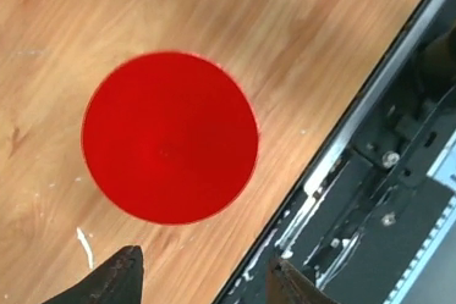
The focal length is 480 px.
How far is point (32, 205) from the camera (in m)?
0.379
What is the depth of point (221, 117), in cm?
22.8
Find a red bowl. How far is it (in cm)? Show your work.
Location: (170, 133)
Edge pixels: (108, 76), (231, 199)
Span in pixels = √((231 − 108)² + (199 − 76)²) = 174 px
Actual span ≈ 8.1 cm
Depth = focal length × actual span / span in pixels = 480 × 8.1 / 174 = 22.3 cm
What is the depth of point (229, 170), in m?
0.228
